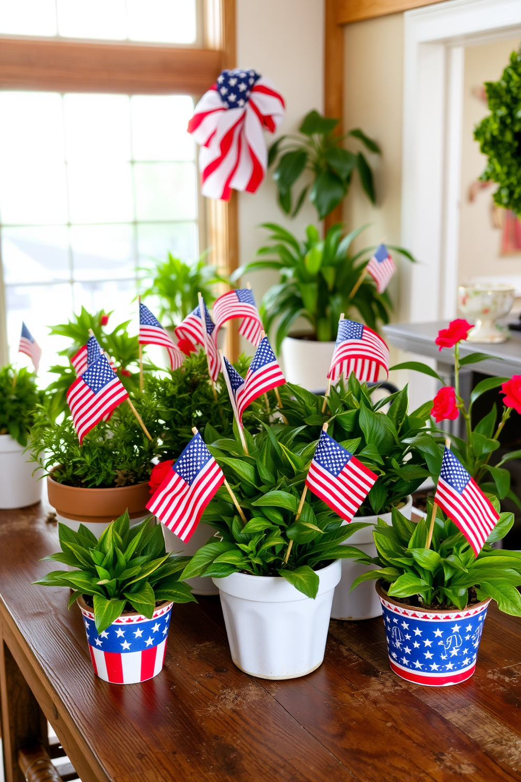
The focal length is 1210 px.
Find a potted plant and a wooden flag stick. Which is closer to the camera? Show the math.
Potted plant: at (272, 556), depth ≈ 136.6 cm
Wooden flag stick: at (206, 341), depth ≈ 168.5 cm
Depths: 136.6 < 168.5
Closer: potted plant
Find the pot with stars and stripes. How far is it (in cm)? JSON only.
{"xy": [432, 640], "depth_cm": 135.7}
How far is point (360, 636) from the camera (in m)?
1.486
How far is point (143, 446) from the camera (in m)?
1.616
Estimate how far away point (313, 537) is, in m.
1.366
